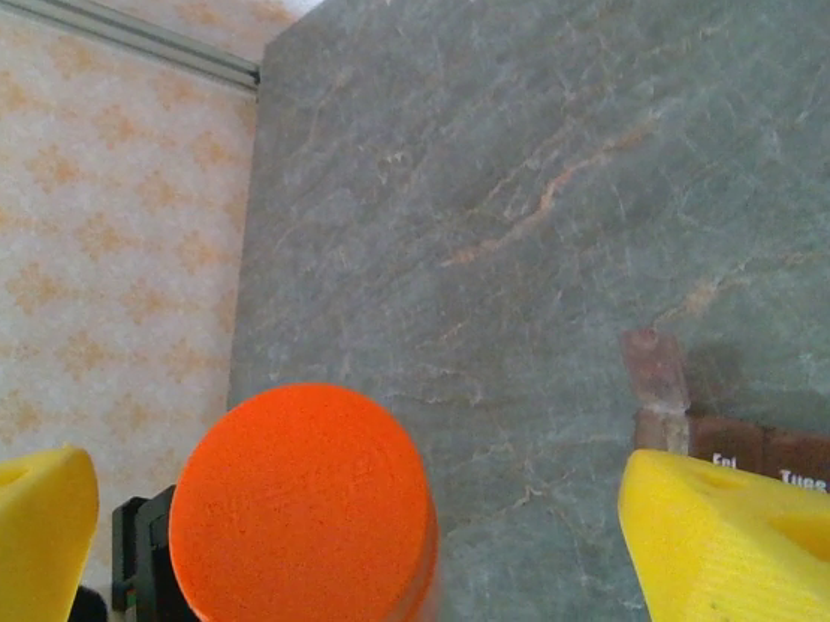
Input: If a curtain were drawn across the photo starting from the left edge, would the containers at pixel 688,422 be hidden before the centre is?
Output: No.
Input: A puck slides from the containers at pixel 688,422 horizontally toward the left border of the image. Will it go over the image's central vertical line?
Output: Yes.
